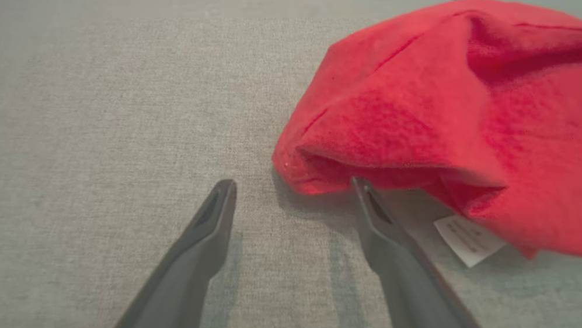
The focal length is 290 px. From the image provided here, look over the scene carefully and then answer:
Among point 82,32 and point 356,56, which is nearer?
point 356,56

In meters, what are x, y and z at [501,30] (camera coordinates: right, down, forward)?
(0.074, -0.047, 0.096)

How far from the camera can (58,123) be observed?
0.544 ft

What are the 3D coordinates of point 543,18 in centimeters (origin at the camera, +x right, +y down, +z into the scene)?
(9.4, -5.5, 10.1)

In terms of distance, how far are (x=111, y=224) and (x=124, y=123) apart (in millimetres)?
64

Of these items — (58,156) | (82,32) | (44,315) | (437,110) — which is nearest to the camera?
(437,110)

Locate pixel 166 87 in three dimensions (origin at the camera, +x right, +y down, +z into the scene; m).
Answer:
(-0.081, -0.050, 0.188)

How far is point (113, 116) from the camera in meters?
0.17

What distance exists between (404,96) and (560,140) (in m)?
0.07

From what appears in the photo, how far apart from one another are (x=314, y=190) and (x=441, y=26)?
0.07 metres

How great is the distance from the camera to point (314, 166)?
11.8cm

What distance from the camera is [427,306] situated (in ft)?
0.19

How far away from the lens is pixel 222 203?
9.2 centimetres

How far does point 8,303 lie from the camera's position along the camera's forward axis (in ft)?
0.37

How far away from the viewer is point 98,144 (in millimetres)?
159

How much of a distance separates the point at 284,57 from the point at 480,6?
142 millimetres

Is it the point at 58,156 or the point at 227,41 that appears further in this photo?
the point at 227,41

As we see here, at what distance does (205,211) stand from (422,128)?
0.07 metres

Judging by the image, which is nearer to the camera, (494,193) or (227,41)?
(494,193)

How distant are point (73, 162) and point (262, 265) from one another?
0.11m

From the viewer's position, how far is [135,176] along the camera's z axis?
5.83 inches

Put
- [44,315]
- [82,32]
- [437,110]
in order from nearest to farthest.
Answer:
1. [437,110]
2. [44,315]
3. [82,32]

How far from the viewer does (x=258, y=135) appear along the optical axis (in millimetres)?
169
